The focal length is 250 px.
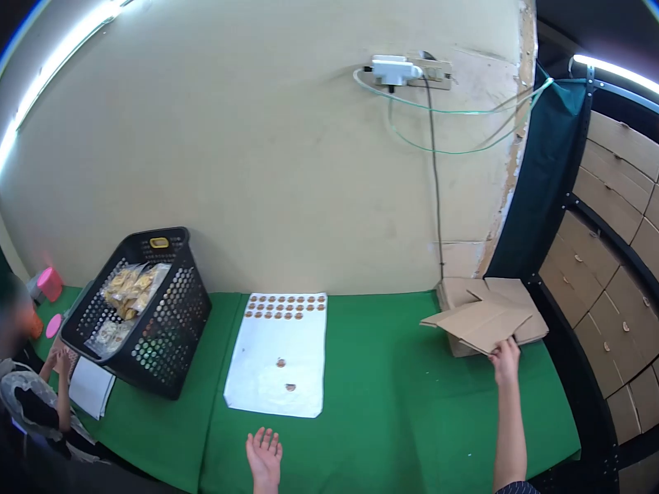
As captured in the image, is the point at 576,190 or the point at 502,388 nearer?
the point at 502,388

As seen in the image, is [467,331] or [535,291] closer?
[467,331]

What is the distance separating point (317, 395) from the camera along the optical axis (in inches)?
25.71

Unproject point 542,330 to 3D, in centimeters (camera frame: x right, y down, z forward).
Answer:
(70.9, 28.1, 58.6)

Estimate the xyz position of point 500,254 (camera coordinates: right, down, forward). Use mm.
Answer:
(661, 27, 820)

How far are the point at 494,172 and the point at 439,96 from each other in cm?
29.9

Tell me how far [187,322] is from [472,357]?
96.1 centimetres

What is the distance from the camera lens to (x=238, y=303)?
973mm

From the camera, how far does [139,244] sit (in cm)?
85.3

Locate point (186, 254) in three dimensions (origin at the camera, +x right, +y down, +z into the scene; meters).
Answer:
(-0.483, 0.025, 0.757)

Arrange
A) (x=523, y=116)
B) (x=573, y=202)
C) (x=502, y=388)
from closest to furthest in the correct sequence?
(x=502, y=388)
(x=523, y=116)
(x=573, y=202)

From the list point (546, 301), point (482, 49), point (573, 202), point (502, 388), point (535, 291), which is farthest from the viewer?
point (535, 291)

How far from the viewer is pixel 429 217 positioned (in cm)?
73.7

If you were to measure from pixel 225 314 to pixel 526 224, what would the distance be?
1.195m

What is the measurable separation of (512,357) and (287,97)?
0.827m

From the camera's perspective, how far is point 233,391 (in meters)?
0.654

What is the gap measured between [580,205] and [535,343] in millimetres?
531

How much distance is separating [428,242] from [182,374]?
94.5 cm

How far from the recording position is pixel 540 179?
596 mm

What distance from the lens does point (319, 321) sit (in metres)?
0.880

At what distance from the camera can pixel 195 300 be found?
79.5cm

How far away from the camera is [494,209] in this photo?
0.708 m

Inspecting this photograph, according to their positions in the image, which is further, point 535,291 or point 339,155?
point 535,291
